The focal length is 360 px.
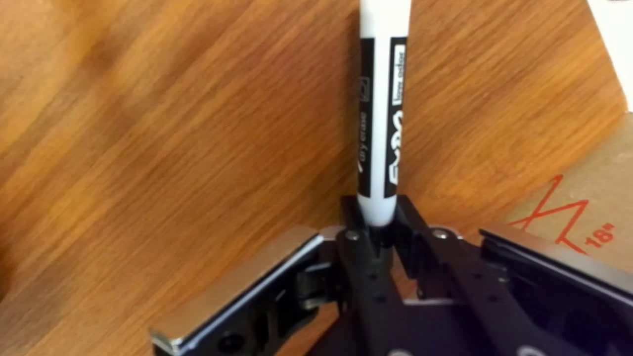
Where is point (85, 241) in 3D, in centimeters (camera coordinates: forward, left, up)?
(17.3, 11.1, -3.0)

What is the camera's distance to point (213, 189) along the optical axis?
0.570 feet

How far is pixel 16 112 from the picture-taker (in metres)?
0.15

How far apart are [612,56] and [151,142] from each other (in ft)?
0.74

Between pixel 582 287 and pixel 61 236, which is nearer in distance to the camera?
pixel 582 287

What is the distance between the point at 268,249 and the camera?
119 mm

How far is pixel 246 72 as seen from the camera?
0.15 meters

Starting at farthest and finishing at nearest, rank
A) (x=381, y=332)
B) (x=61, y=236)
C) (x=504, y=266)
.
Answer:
(x=61, y=236)
(x=504, y=266)
(x=381, y=332)

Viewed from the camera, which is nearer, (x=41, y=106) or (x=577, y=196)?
(x=41, y=106)

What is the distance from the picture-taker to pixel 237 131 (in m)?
0.16

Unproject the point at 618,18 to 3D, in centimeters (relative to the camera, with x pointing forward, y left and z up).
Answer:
(17.4, -14.4, 7.7)

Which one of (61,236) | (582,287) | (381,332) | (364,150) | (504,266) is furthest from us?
(61,236)

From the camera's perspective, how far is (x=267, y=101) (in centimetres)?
16.1

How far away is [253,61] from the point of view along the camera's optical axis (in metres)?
0.15

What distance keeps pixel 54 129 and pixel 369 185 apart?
13.3cm

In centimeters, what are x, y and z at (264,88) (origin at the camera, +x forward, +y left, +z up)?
(15.9, 2.3, 4.0)

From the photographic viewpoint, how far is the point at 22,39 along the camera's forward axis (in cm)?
13.7

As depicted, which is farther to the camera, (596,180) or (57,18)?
(596,180)

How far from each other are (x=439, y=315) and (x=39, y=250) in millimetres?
181

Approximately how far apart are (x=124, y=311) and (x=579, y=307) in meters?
0.20

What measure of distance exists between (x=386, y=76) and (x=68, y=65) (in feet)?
0.41

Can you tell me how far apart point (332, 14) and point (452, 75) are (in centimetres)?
6.4

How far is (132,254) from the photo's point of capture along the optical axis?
17.9cm
